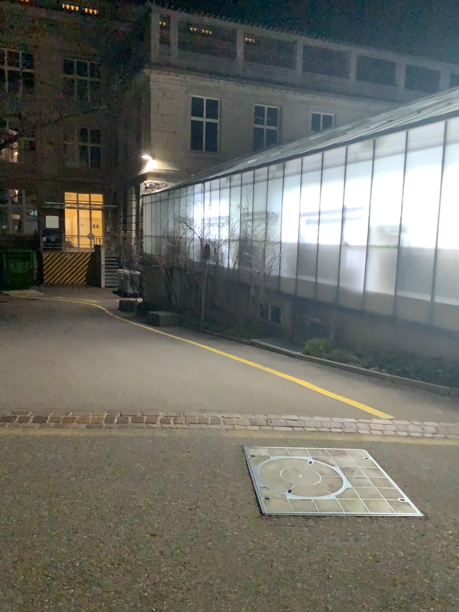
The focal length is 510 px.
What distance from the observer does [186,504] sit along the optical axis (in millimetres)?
3324

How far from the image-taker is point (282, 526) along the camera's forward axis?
3.12 meters

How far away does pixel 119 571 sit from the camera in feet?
8.58

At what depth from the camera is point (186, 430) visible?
463cm

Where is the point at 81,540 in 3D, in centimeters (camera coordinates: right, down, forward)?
(-83, 136, 287)

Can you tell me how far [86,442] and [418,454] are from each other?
2.82 m

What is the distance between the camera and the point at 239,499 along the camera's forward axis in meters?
3.42

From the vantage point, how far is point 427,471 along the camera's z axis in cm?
404

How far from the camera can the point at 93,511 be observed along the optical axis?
3.17 metres

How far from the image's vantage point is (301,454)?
4.21 metres

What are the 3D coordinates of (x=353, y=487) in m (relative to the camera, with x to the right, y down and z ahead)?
(0.90, 1.36, 3.66)

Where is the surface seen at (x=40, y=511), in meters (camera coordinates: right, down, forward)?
(-1.16, 1.32, 3.14)

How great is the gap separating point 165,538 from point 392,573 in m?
1.27

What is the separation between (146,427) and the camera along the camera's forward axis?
4.60 m
